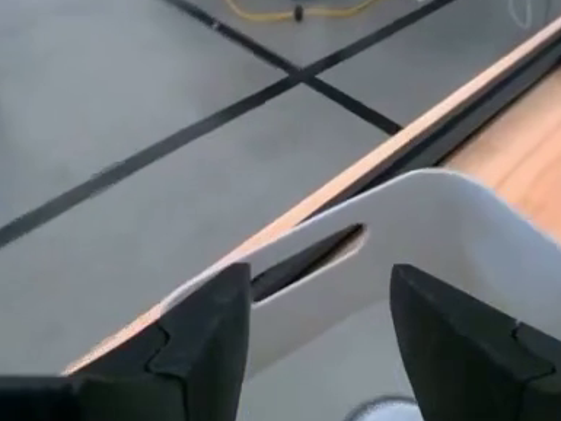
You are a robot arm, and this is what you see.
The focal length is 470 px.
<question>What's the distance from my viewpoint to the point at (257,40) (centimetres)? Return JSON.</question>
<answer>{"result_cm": 208.1}</answer>
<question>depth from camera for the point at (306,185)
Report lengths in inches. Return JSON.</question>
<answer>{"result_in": 59.0}</answer>
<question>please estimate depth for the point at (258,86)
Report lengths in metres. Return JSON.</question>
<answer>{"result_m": 1.848}</answer>
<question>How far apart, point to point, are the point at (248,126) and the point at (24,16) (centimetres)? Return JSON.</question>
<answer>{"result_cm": 138.4}</answer>
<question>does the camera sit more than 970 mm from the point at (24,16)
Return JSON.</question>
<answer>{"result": true}</answer>
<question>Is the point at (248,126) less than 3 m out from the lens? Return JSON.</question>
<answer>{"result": true}</answer>
